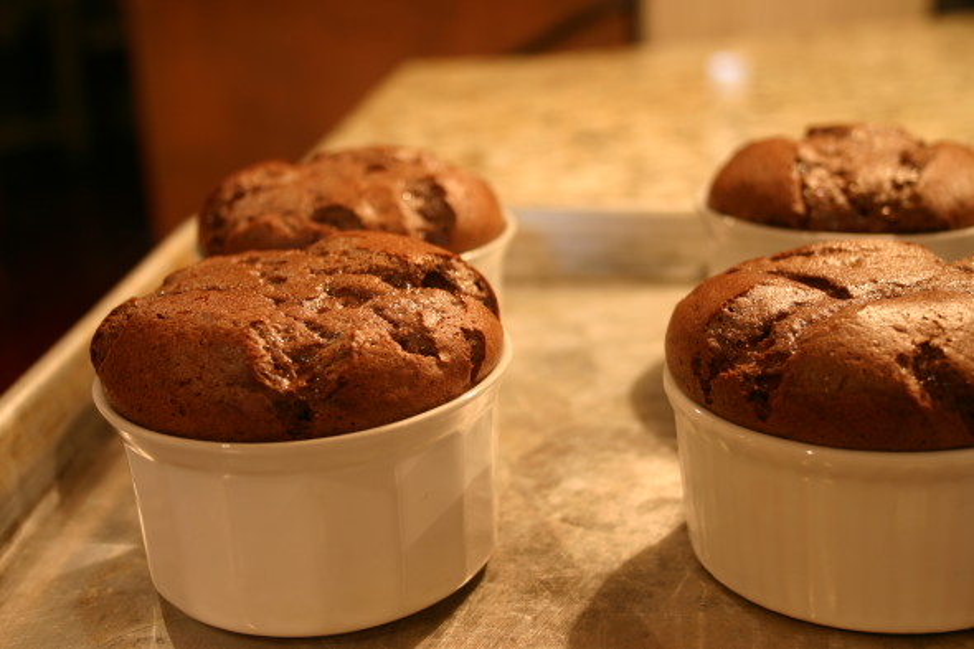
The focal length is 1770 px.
Question: Quick one: depth of the ramekin rim located at (301, 443)? (Unit: inches) Roughly is fine. Write numbers in words.
Answer: Fifteen inches

Question: The ramekin rim located at (301, 443) length? (Unit: inches) Roughly is fine. Write numbers in words.
Answer: Four inches

Question: What is the real-world size of the cracked souffle crust located at (299, 341) at its longest? (Unit: inches) Roughly is fine. Write numbers in words.
Answer: Four inches

